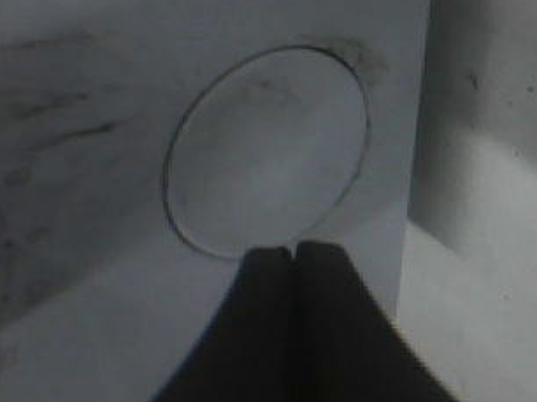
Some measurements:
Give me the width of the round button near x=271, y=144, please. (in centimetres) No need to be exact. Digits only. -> 3
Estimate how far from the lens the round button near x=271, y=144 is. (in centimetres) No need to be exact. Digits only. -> 13
